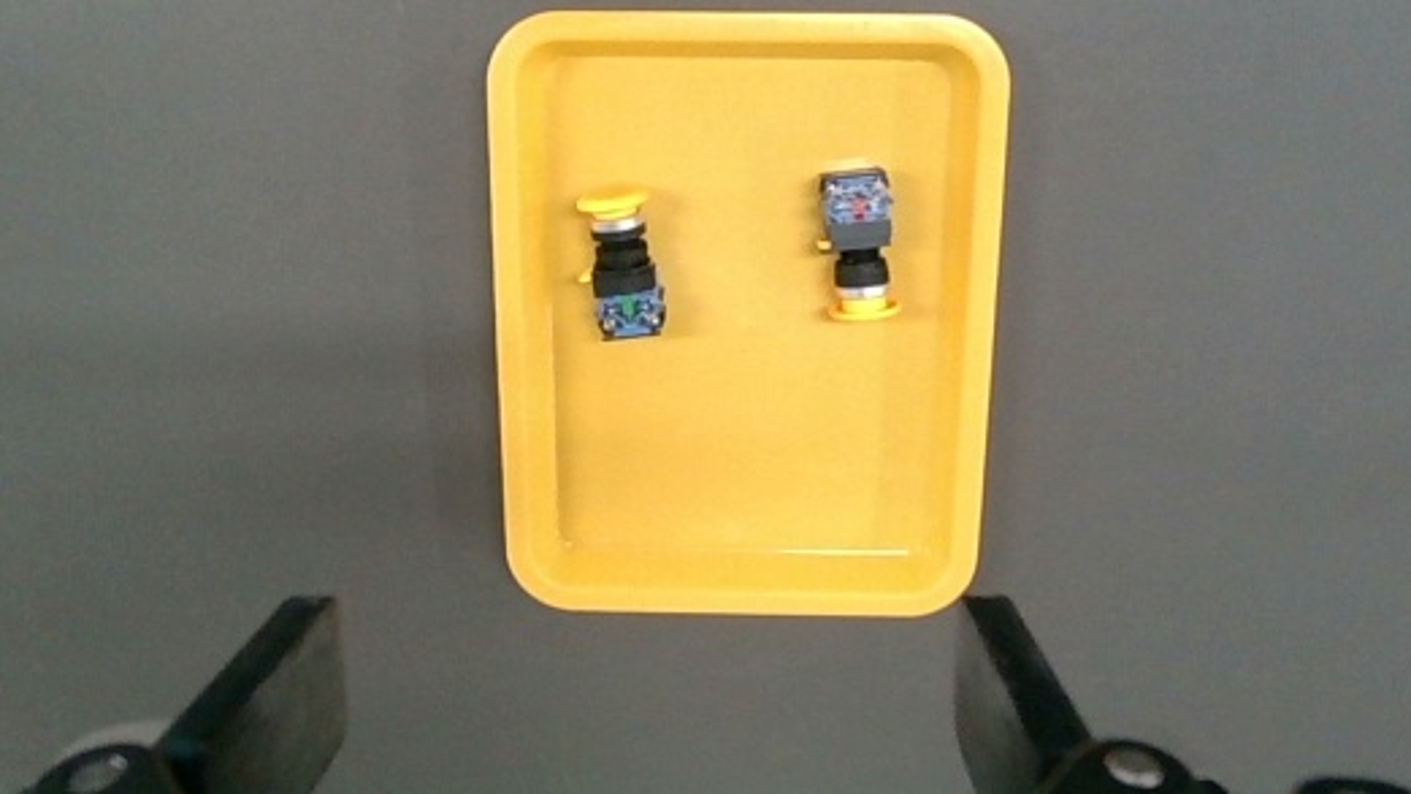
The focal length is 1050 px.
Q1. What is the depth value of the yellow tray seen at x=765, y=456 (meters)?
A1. 0.604 meters

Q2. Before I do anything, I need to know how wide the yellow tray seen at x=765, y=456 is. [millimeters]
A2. 264 millimeters

